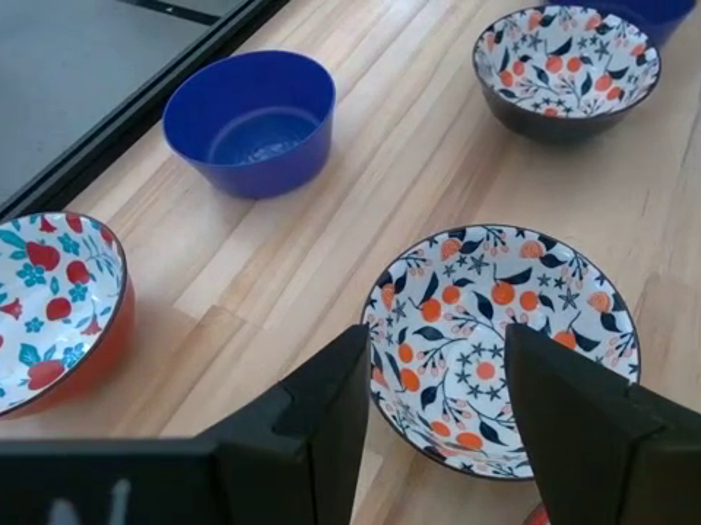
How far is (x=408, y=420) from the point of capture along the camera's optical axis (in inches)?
7.93

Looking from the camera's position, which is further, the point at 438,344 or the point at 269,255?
the point at 269,255

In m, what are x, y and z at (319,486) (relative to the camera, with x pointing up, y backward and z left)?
(-0.030, -0.064, 0.004)

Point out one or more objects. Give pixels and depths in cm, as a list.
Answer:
- floral bowl (456, 339): 25.0 cm

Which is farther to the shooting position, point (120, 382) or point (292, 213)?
point (292, 213)

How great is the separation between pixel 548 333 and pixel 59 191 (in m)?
0.351

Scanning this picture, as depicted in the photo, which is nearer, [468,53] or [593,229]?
[593,229]

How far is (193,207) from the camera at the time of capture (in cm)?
34.9

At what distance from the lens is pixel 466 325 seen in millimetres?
253

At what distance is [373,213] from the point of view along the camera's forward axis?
12.63 inches

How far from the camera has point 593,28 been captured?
1.057 feet

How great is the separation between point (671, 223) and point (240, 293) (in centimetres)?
27.5

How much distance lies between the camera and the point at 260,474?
0.146ft

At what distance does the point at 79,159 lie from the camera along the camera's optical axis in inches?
14.75

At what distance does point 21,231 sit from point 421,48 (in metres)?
0.328

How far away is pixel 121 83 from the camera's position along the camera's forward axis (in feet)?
6.502

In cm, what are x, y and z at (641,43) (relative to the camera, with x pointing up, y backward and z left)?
(14.7, -29.7, -19.5)

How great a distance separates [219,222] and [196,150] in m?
0.061
